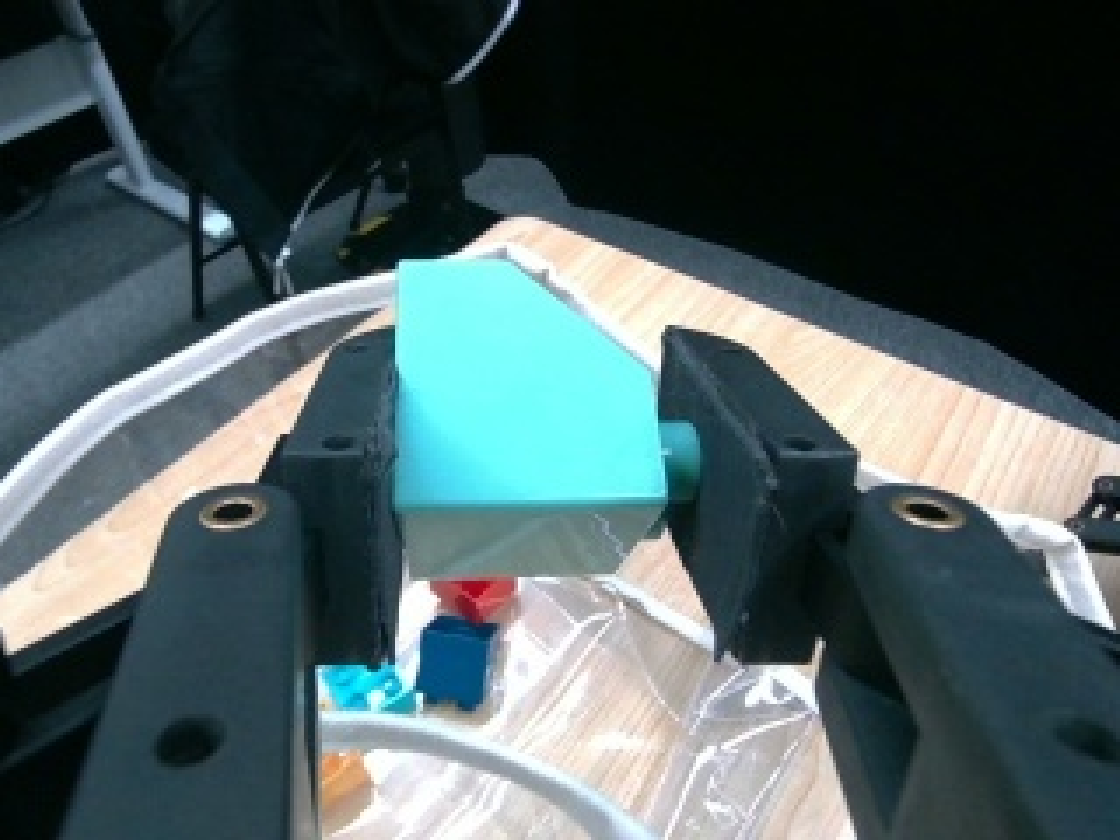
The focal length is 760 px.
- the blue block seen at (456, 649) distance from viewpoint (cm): 33.9
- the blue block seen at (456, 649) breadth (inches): 1.2
